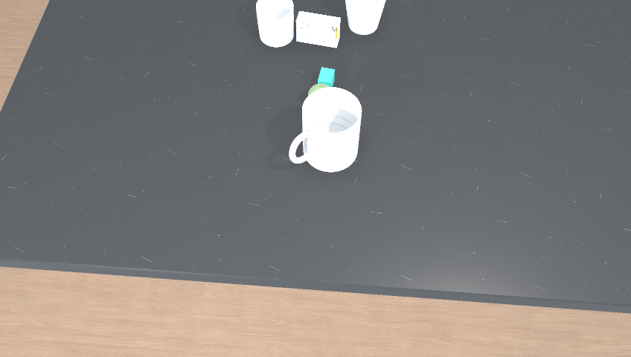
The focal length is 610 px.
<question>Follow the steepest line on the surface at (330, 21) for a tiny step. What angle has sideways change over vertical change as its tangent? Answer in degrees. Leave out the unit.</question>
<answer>88</answer>
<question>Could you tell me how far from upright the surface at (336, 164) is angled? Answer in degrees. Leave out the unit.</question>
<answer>0</answer>
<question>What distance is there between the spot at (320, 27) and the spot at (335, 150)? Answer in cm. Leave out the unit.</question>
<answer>27</answer>
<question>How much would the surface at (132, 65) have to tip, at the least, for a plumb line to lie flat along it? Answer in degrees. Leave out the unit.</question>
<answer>90</answer>
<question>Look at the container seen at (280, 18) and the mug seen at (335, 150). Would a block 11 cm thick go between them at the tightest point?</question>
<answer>yes</answer>
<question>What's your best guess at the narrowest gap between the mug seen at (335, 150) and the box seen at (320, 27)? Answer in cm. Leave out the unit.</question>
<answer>18</answer>
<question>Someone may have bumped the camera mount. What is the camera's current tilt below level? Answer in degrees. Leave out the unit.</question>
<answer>58</answer>
